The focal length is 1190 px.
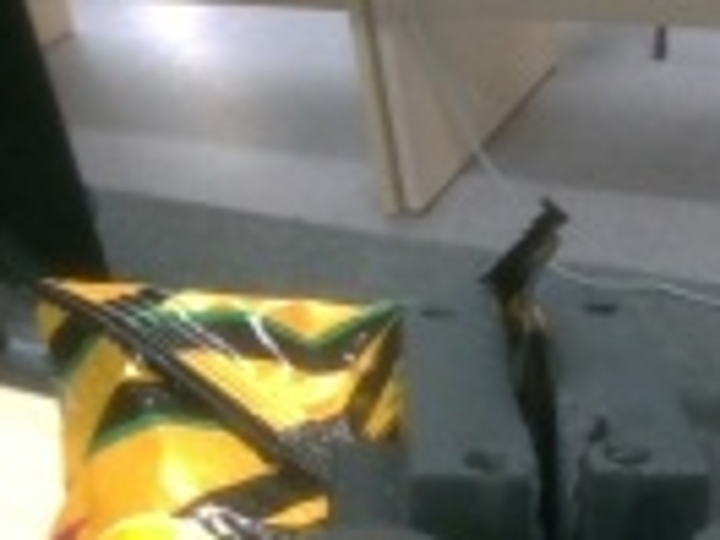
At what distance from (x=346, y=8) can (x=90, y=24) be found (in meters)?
1.249

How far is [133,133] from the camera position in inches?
86.89

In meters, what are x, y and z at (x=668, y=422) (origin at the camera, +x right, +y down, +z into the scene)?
(0.023, 0.011, 0.085)

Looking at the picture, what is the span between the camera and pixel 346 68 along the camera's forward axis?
2.287m

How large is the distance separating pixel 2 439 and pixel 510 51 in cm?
162.1

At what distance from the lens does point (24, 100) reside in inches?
51.84

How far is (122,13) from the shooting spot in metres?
2.725

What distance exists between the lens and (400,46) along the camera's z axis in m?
1.674

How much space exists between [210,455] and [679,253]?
1.562 metres

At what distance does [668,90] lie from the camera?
6.680 ft

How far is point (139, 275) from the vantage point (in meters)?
1.807

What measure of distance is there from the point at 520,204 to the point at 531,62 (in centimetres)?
38.8

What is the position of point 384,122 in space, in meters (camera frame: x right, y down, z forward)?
(0.038, -0.210, 1.713)

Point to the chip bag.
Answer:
[188,488]

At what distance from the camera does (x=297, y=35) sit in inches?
96.91
